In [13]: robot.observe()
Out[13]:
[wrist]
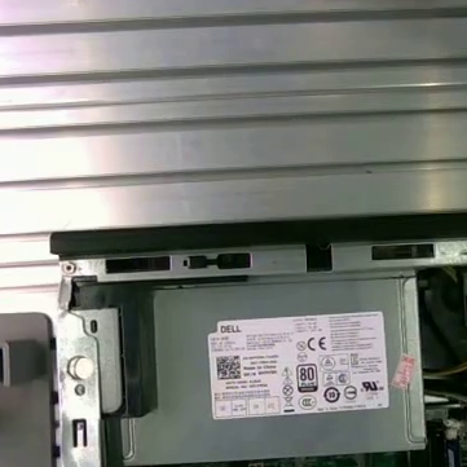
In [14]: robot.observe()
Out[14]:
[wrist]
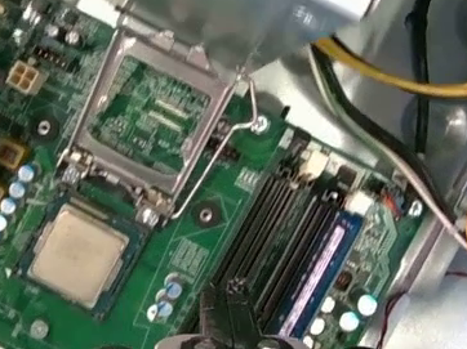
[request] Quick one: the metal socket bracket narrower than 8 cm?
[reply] yes
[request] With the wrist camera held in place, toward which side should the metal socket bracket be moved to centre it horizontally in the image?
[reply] right
